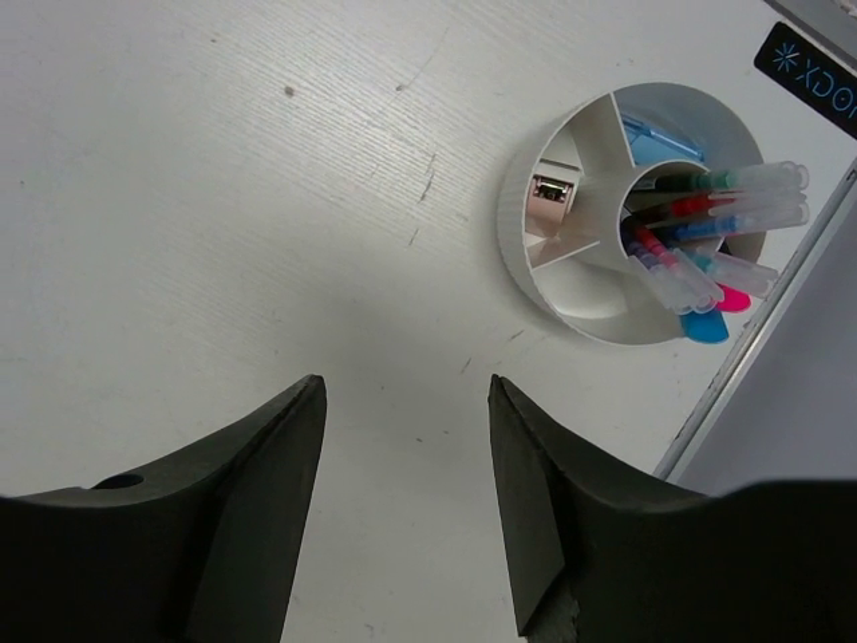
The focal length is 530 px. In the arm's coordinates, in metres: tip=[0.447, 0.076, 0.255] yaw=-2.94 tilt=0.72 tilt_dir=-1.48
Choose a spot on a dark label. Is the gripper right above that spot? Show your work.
Dark label: at (796, 63)
Where the gripper would land: (388, 294)
Offset right in the image: about 0.296 m
Offset up in the image: about 0.168 m
Image right, in the arm's axes = (cos(yaw), sin(yaw)) = (cos(-2.94), sin(-2.94)) = (-0.980, -0.200)
Image up, in the arm's axes = (-sin(yaw), cos(yaw)) = (0.200, -0.980)
Move = offset right * image right + offset up * image up = 0.296 * (-0.980, -0.200) + 0.168 * (0.200, -0.980) = (-0.256, -0.224) m
Target = tip + move = (0.447, 0.076) + (-0.256, -0.224) = (0.191, -0.148) m
Distance to move = sqrt((-0.256)^2 + (-0.224)^2) = 0.340 m
Lined up (within 0.02 m)? 0.340 >= 0.02, so no
